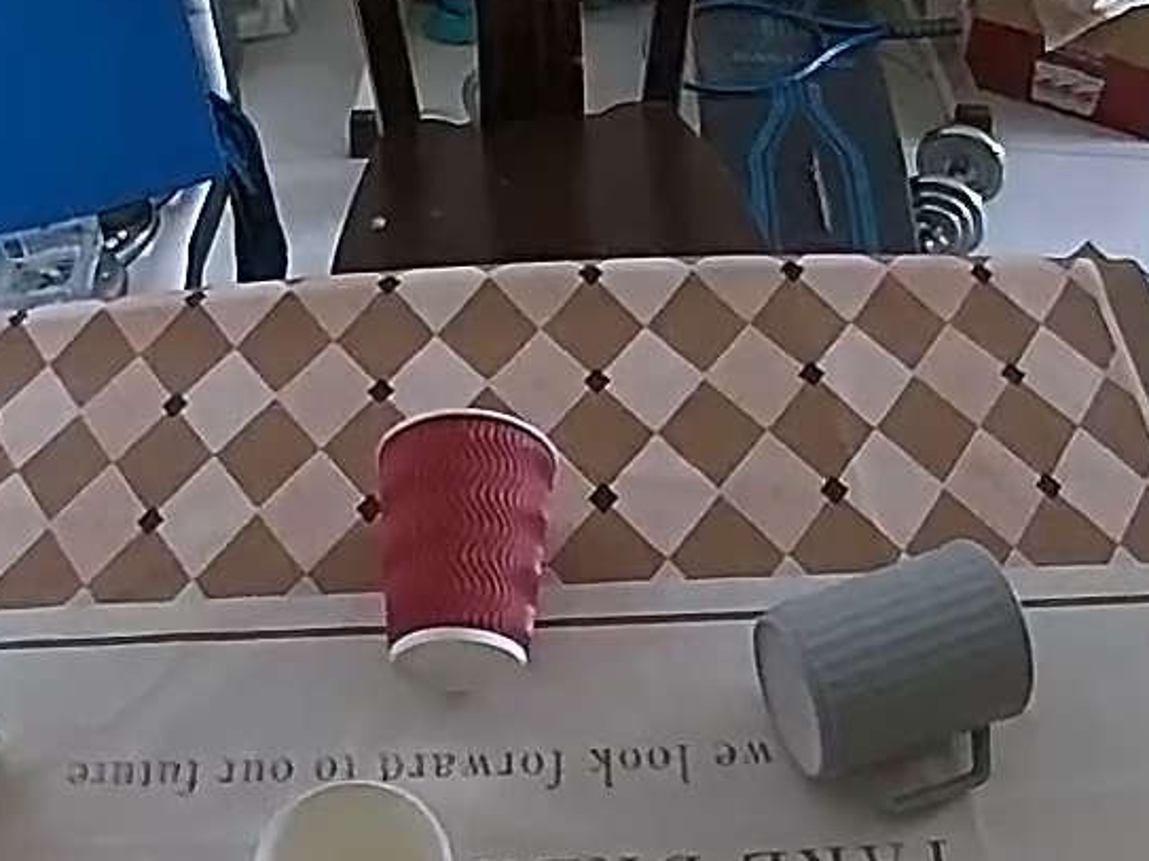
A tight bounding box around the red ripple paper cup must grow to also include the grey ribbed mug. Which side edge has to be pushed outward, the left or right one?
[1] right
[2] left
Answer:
[1]
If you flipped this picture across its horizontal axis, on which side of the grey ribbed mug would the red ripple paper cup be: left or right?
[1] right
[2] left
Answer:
[2]
